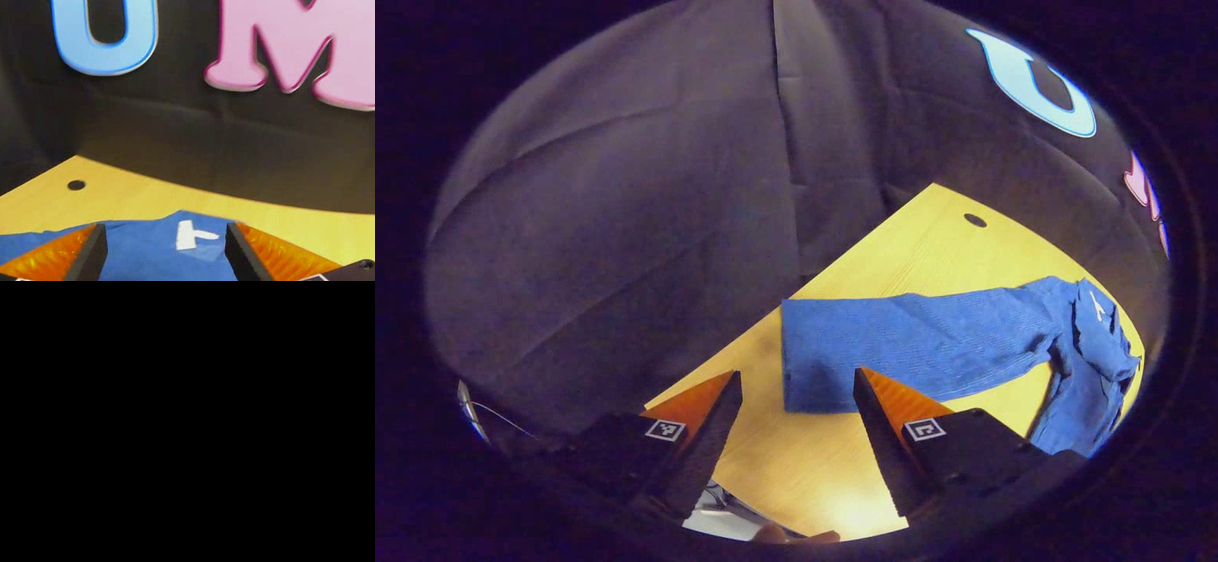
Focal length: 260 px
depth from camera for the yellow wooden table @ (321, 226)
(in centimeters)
51.5 centimetres.
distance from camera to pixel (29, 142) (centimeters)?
84.1 centimetres.
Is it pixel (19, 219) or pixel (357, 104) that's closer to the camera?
Pixel (357, 104).
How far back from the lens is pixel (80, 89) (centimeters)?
61.5 centimetres.
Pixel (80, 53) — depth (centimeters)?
54.7 centimetres.
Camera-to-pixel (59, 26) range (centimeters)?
52.2 centimetres.
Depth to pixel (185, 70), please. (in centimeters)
49.8 centimetres.
